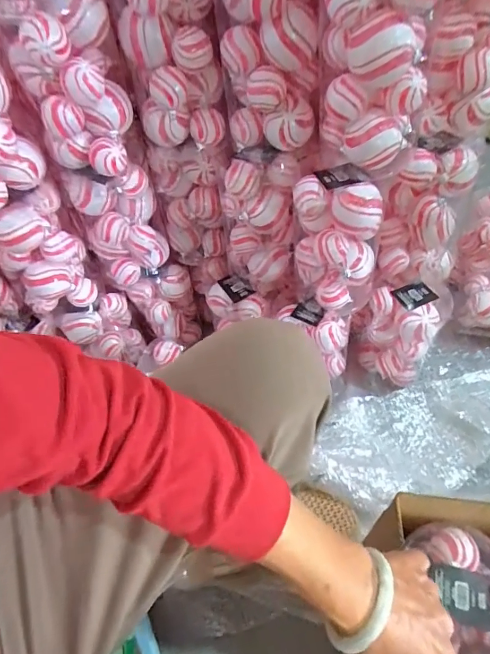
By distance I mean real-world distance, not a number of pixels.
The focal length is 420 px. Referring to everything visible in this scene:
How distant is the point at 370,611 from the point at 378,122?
0.49 meters

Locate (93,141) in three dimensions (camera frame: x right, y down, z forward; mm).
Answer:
(-208, -254, 581)

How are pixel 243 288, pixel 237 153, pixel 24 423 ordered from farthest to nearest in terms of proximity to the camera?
pixel 243 288, pixel 237 153, pixel 24 423

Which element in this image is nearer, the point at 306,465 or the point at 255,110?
the point at 306,465

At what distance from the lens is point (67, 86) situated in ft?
1.69

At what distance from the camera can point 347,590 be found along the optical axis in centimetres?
29.1

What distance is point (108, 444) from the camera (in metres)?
0.26

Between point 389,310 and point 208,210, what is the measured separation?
0.35 metres

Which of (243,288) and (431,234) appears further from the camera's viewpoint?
(243,288)

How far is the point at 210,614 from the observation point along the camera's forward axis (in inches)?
24.32

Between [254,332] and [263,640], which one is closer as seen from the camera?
[254,332]

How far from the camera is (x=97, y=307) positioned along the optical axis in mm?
742

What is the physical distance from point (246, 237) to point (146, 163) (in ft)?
0.62

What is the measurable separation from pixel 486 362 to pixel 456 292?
7.86 inches

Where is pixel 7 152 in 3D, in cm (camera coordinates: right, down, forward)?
(-29.7, -21.8, 53.4)

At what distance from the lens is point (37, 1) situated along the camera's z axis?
0.44m

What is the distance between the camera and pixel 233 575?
635 millimetres

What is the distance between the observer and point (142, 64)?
59.2 centimetres

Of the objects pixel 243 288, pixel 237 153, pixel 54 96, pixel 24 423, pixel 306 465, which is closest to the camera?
pixel 24 423

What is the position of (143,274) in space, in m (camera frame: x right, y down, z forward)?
(-0.185, -0.097, 0.776)

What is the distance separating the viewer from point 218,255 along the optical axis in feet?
2.61

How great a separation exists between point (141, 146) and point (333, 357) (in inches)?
18.48

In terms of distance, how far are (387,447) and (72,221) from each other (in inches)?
26.39
